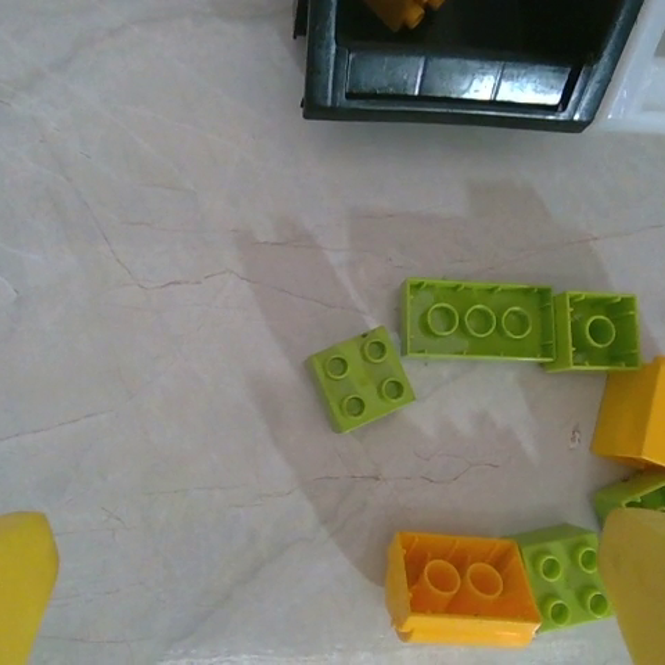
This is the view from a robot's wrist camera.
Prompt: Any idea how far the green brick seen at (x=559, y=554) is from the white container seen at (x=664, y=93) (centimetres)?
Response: roughly 18.8 centimetres

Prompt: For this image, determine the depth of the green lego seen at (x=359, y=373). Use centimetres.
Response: It's about 20.5 centimetres away.

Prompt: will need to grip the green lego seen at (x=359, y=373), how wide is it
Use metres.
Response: It measures about 0.032 metres.

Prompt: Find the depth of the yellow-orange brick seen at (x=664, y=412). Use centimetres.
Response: The yellow-orange brick seen at (x=664, y=412) sits about 20.6 centimetres away.

